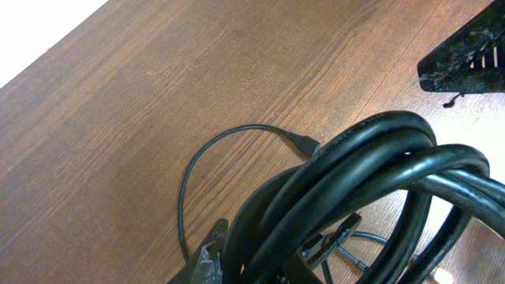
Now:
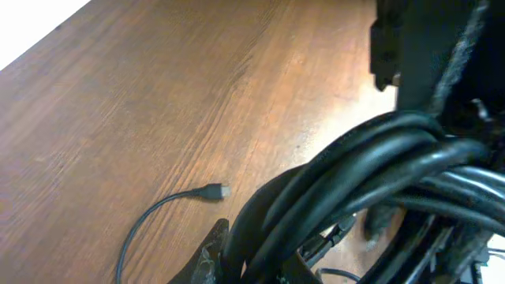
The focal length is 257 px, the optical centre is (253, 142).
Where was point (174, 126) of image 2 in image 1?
[278, 65]
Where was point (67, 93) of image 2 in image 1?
[180, 13]
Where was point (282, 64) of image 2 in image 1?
[423, 12]
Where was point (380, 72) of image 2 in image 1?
moved
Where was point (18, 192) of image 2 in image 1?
[131, 99]
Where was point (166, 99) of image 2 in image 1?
[275, 34]
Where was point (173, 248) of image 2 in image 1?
[254, 189]
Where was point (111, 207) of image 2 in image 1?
[204, 134]
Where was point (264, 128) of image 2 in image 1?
[380, 88]
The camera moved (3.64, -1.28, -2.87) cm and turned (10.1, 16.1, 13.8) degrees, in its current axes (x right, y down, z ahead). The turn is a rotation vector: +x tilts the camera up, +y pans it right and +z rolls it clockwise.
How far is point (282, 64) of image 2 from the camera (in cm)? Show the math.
Match in image 1: (423, 12)
Lens distortion: small
Corrected for the turn = (423, 12) rotated by (-10.1, -16.1, -13.8) degrees = (303, 53)
Shift in x = 303 - 282 = 21 px
Pixels from centre = 303 - 253 = 50 px
Depth = (focal length × move right - pixels from centre × move ahead) / shift = (257 × 3.64 - 50 × (-2.87)) / 21 = (935.48 - (-143.5)) / 21 = 1078.98 / 21 = 51.4 cm
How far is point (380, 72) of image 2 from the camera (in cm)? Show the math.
Match in image 1: it moved, so can't triangulate
Depth ≈ 14.0 cm
